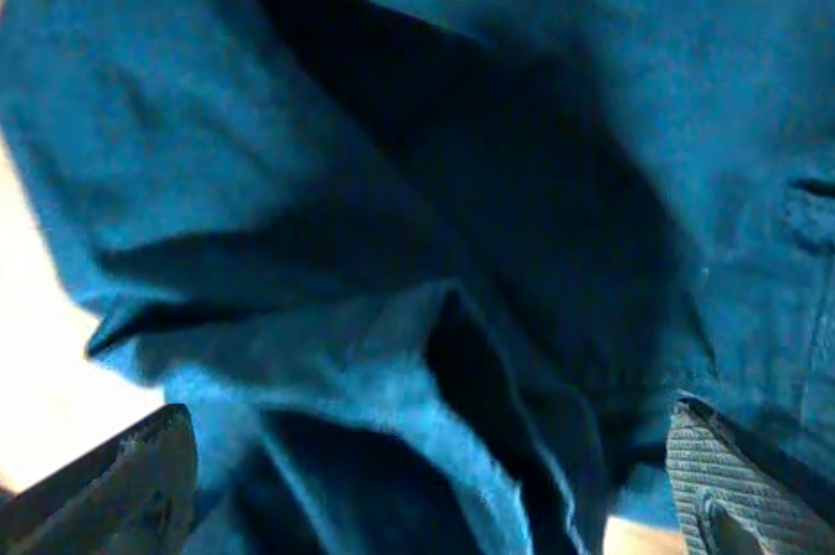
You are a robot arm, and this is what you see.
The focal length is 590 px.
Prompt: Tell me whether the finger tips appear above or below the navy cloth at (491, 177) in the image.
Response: Below

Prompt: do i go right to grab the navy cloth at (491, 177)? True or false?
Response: True

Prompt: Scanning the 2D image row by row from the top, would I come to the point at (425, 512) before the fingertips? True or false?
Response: False

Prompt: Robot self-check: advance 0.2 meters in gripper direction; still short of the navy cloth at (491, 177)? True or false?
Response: False

